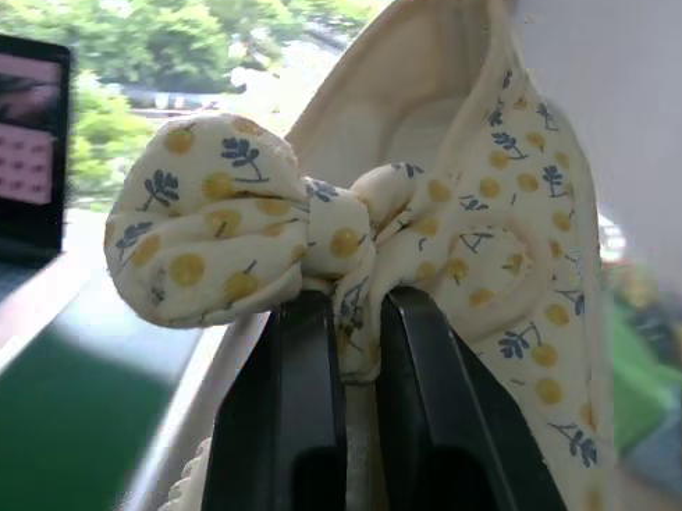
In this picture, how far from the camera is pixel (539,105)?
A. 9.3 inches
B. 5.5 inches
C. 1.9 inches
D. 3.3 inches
B

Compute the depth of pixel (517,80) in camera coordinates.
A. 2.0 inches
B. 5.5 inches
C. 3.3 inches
B

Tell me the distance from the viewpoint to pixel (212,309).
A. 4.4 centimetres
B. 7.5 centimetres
B

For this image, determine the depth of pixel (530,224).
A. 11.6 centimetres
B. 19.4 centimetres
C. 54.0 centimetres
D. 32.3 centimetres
A

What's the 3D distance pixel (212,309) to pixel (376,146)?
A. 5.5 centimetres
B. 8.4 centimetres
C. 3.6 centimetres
B

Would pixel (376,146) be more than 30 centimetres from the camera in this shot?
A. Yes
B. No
B

